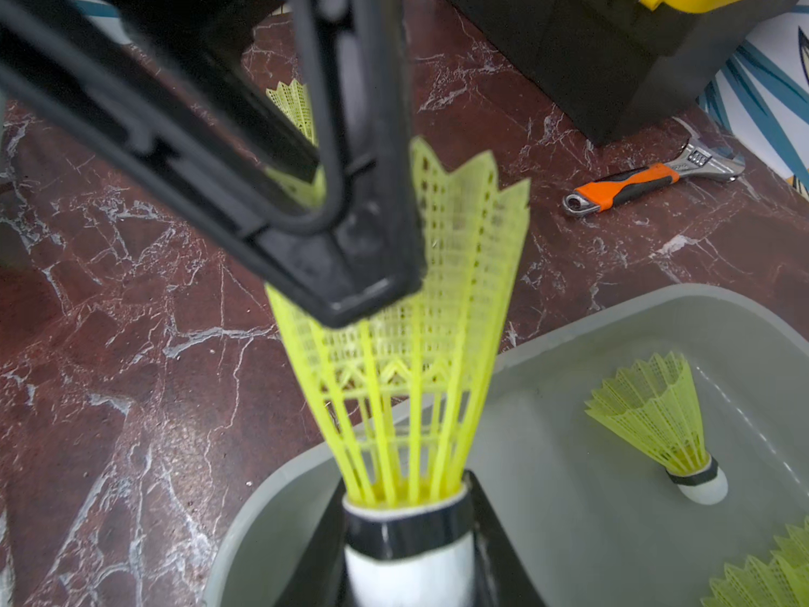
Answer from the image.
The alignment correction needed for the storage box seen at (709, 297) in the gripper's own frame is 19.0 centimeters right and 2.3 centimeters down.
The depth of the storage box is 22.9 centimeters.
